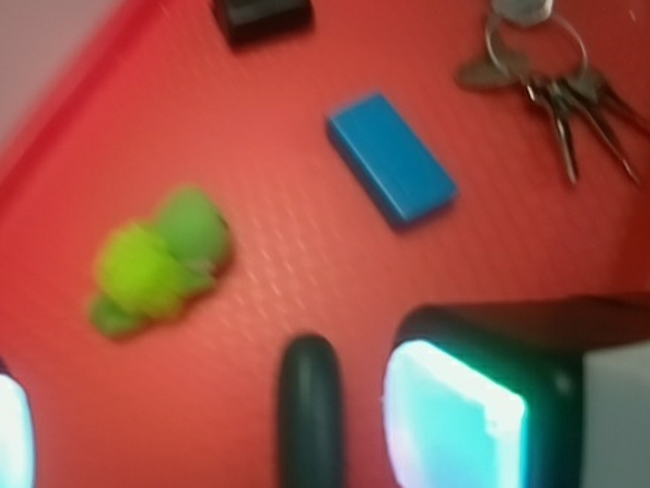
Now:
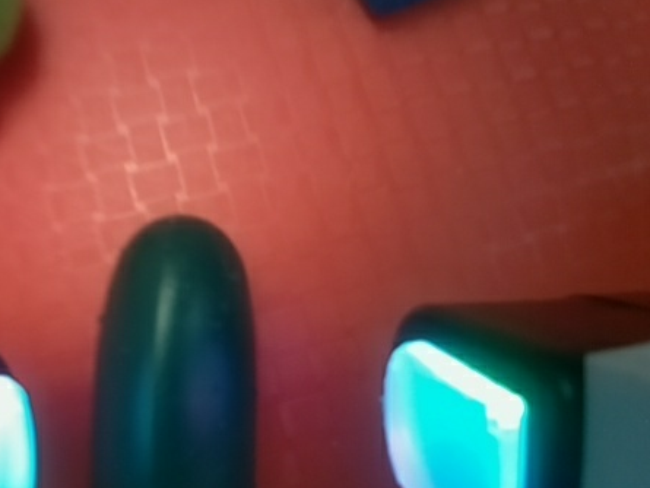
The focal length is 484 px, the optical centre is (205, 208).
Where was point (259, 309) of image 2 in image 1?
[346, 376]
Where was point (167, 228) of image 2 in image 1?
[302, 338]
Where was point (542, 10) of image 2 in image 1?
[489, 218]
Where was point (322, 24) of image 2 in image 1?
[369, 236]
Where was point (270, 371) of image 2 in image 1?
[353, 406]
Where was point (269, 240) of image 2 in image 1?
[349, 343]
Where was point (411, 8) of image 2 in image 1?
[414, 224]
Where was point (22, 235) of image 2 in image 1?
[234, 342]
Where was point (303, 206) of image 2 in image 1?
[364, 326]
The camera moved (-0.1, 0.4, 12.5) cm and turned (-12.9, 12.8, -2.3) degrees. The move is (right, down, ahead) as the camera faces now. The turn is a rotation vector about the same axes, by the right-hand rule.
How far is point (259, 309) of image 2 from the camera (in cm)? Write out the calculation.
In image 1: (346, 376)
Lens distortion: small
Without the rotation = (346, 376) rotated by (12.9, -12.8, 2.3) degrees = (226, 260)
Parallax in y = 260 − 309 = -49 px
Pixels from centre = 260 − 208 = 52 px
Depth = (focal length × move down − pixels from centre × move ahead) / parallax = (484 × 0.4 − 52 × 12.5) / (-49) = (193.6 − 650) / (-49) = -456.4 / (-49) = 9.3 cm
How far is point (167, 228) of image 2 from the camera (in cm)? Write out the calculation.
In image 1: (302, 338)
Lens distortion: small
Without the rotation = (302, 338) rotated by (12.9, -12.8, 2.3) degrees = (188, 226)
Parallax in x = 188 − 167 = 21 px
Pixels from centre = 188 − 205 = -17 px
Depth = (focal length × move right − pixels from centre × move ahead) / parallax = (484 × (-0.1) − (-17) × 12.5) / 21 = (-48.4 − (-212.5)) / 21 = 164.1 / 21 = 7.8 cm
